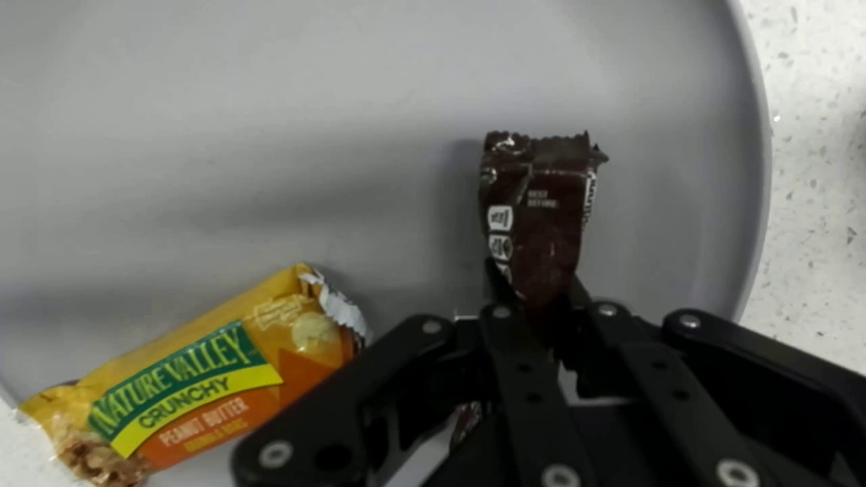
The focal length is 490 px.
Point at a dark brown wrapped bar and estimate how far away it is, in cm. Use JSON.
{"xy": [541, 182], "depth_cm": 12.8}
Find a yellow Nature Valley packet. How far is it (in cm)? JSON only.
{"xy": [197, 379], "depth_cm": 15.4}
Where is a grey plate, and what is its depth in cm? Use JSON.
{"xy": [203, 136], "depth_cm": 15.5}
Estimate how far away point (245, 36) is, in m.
0.145
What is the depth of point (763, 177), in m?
0.155
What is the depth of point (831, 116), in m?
0.155
